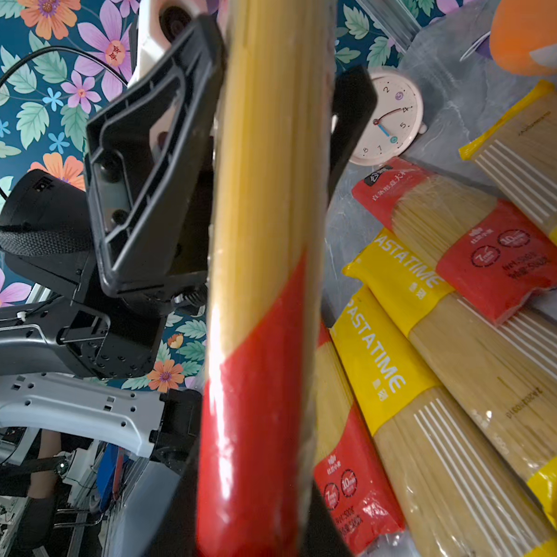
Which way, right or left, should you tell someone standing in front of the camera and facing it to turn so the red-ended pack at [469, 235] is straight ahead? left
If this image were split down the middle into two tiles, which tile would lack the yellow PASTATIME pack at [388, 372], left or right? left
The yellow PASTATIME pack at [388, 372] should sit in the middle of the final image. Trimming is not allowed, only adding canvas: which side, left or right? right
